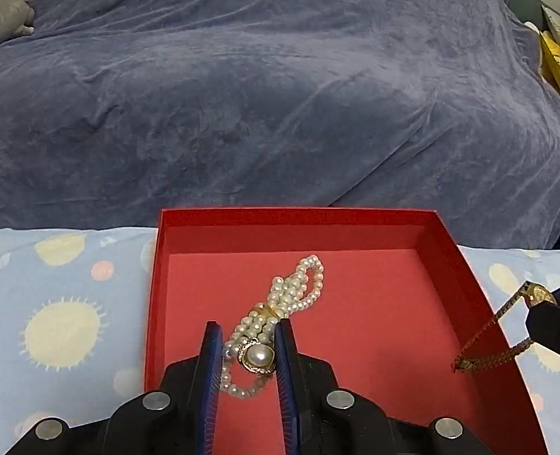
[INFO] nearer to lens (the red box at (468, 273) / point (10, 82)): The red box at (468, 273).
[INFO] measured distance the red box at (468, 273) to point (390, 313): 7.2 centimeters.
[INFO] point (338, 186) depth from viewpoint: 74.7 centimeters.
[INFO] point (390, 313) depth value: 27.6 centimeters.
